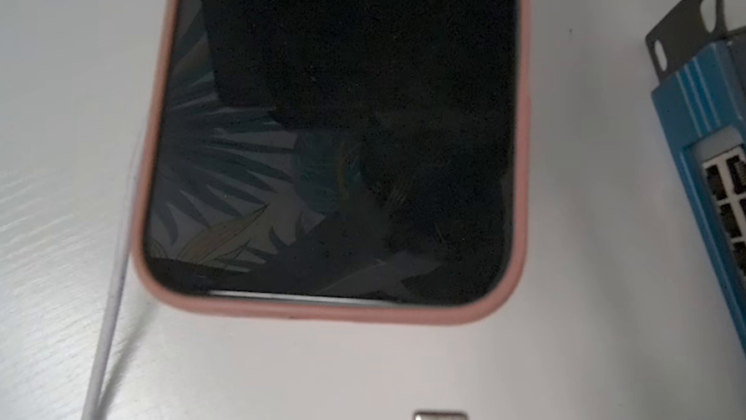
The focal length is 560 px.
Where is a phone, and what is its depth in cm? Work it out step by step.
Position in the image: (338, 155)
Opposite edges: (164, 33), (527, 46)
Span in pixels = √((527 − 164)² + (46 − 33)²) = 363 px
Real span ≈ 6.7 cm
Distance from the camera = focal length × real span / span in pixels = 560 × 6.7 / 363 = 10.3 cm
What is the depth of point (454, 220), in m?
0.097
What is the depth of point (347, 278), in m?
0.095
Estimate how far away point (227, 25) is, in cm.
10.4
